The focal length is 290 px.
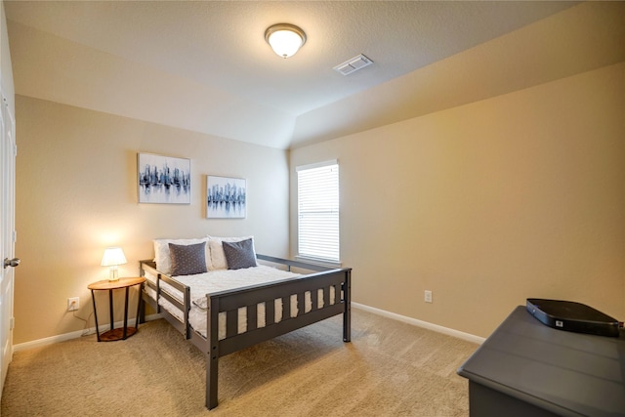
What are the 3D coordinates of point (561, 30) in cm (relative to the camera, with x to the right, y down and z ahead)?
(175, -125, 202)

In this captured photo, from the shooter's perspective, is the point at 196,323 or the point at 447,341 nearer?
the point at 196,323

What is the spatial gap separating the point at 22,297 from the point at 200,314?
1.91 metres

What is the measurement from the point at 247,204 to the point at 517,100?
335 centimetres

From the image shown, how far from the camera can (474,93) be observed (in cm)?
266

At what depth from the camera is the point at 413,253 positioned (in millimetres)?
3188

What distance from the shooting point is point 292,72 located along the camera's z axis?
9.12 feet

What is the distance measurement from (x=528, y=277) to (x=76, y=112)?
4499mm

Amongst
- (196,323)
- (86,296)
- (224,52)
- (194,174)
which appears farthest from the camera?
(194,174)

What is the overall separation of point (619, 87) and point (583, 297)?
1.57 meters

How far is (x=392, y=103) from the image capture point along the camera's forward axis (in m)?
3.12

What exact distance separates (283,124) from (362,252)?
6.91 ft

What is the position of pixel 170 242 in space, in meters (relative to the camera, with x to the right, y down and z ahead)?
(-1.61, 0.39, 3.24)

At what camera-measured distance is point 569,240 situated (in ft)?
7.47

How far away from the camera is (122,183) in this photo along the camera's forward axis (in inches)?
123

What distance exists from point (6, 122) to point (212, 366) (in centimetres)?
210

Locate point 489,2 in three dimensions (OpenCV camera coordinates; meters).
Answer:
(1.14, -1.32, 1.84)

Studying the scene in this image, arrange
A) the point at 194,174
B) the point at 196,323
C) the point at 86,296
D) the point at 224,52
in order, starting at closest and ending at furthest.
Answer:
the point at 196,323, the point at 224,52, the point at 86,296, the point at 194,174

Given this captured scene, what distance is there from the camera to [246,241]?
3729 millimetres

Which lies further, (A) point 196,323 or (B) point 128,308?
(B) point 128,308

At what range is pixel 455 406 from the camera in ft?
5.94

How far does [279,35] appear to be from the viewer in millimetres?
2082
